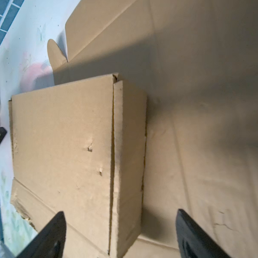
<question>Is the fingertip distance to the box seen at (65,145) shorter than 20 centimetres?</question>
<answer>yes</answer>
